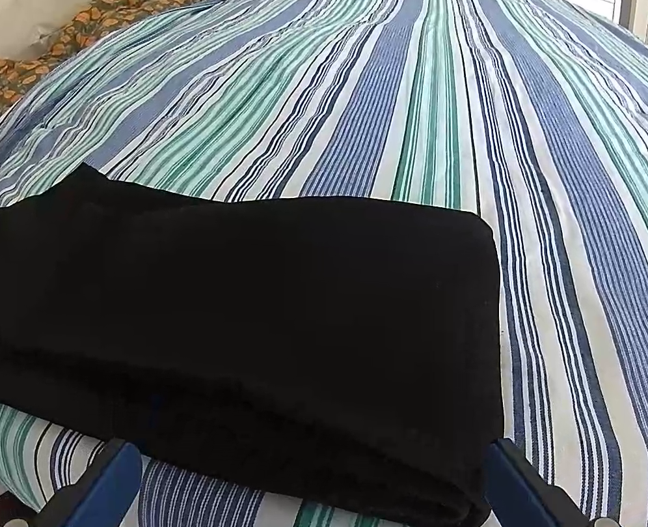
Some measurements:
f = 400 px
**Verify: the spot at pixel x=144, y=431 has smaller depth from the camera than the spot at pixel x=499, y=212.
A. Yes
B. No**
A. Yes

**Distance of the spot at pixel x=159, y=398 from the lens?
A. 22.8 cm
B. 11.1 cm
C. 15.9 cm**
C. 15.9 cm

**Please estimate how far the spot at pixel x=420, y=201 lies from the spot at pixel x=334, y=88.
A. 24.2 cm
B. 16.9 cm**
A. 24.2 cm

**How far back from the lens is the spot at pixel x=575, y=152?
A. 14.5 cm
B. 30.4 cm
C. 63.7 cm**
B. 30.4 cm

**How far is it from the spot at pixel x=575, y=152 over to the spot at pixel x=607, y=274?
A. 50.9 cm
B. 34.4 cm
C. 15.7 cm
D. 23.2 cm**
C. 15.7 cm

